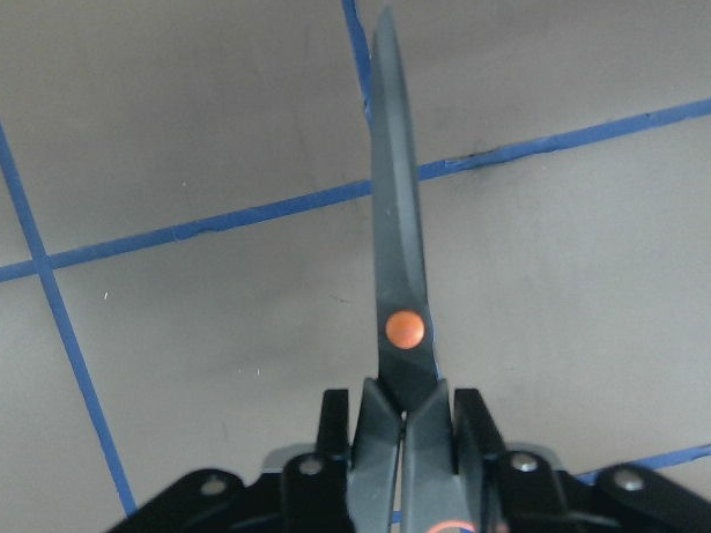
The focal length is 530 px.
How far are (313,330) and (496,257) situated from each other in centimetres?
13.0

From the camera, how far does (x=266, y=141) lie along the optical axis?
1.113 feet

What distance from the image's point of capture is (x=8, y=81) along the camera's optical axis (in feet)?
1.101

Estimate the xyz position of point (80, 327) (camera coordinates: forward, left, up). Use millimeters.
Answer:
(359, 184, -41)

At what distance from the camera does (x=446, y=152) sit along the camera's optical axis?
0.338 meters

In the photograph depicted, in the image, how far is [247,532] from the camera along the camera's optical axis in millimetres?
104

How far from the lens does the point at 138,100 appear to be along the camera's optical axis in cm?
33.7

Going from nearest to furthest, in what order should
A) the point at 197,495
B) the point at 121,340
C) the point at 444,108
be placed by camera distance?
the point at 197,495 → the point at 444,108 → the point at 121,340

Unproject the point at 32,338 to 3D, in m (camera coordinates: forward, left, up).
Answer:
(0.359, 0.216, -0.048)

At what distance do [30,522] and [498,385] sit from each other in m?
0.345

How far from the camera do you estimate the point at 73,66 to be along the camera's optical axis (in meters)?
0.334

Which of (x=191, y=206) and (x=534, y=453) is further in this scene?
(x=191, y=206)

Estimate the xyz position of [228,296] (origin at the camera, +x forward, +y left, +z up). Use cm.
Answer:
(35.5, 8.4, -2.0)

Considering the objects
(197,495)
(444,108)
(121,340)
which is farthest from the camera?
(121,340)

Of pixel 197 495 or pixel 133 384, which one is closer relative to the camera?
pixel 197 495

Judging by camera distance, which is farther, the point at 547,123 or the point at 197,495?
the point at 547,123

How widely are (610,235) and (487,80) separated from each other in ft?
0.421

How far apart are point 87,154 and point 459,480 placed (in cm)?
30.8

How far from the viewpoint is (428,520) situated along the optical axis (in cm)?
14.5

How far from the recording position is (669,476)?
0.372 metres

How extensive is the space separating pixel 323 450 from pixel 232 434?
0.267 m

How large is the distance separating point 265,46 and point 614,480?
1.007 feet

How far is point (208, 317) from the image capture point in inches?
14.06
